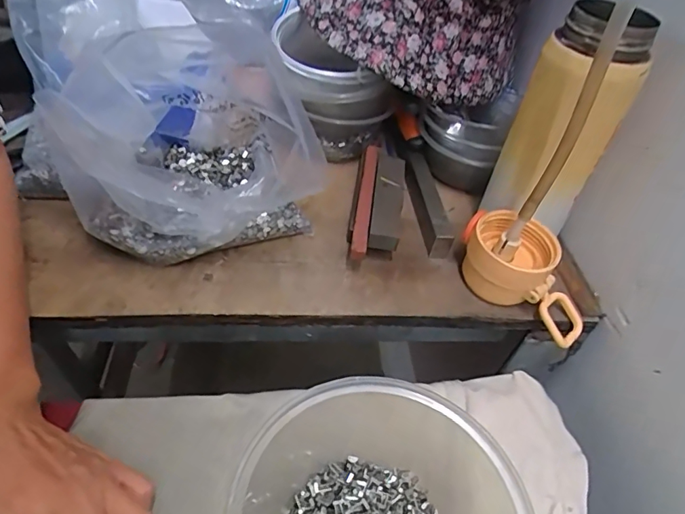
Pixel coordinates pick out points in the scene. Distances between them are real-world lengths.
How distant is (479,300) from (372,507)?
0.179 meters

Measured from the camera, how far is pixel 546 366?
1.403ft

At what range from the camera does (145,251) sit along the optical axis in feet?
1.146

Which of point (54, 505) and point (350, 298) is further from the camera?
point (350, 298)

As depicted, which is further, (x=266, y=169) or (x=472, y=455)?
(x=266, y=169)

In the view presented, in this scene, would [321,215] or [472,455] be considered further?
[321,215]

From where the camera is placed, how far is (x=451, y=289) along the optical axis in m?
0.393

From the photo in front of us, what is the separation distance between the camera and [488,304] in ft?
1.238

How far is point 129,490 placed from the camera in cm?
25.4

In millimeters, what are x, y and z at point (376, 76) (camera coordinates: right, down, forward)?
(28, -151, 402)

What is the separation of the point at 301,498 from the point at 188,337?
0.512 ft

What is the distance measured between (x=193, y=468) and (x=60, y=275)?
0.169m

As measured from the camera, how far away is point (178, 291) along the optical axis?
1.154ft

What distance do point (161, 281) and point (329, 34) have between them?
25.1cm

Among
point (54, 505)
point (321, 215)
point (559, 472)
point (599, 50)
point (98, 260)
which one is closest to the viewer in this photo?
point (54, 505)

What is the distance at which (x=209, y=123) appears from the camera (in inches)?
16.32

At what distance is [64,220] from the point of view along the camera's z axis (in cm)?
38.0

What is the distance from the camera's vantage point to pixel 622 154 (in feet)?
1.208

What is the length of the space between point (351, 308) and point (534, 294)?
13.8cm

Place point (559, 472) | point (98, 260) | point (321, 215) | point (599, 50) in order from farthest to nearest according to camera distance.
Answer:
point (321, 215) → point (98, 260) → point (559, 472) → point (599, 50)

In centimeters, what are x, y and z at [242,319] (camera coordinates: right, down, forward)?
(-7.3, 4.5, 34.8)

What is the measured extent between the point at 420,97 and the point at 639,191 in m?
0.198

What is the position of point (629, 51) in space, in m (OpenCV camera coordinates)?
(0.175, -0.125, 0.291)
